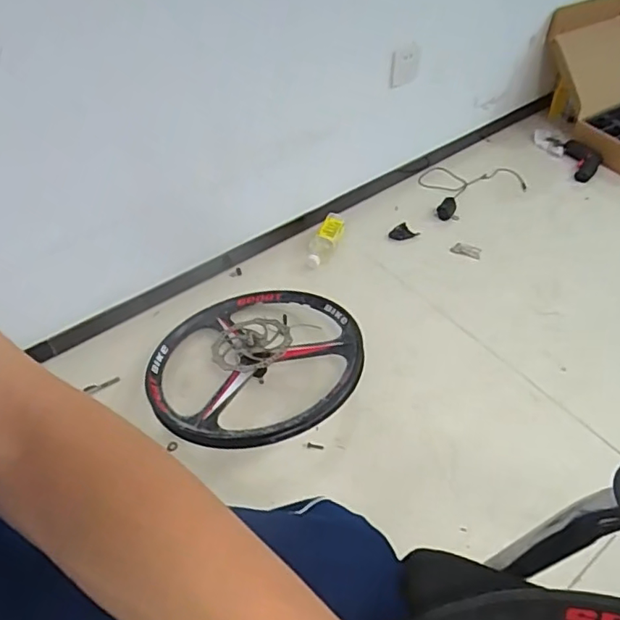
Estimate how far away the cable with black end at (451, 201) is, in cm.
159.8
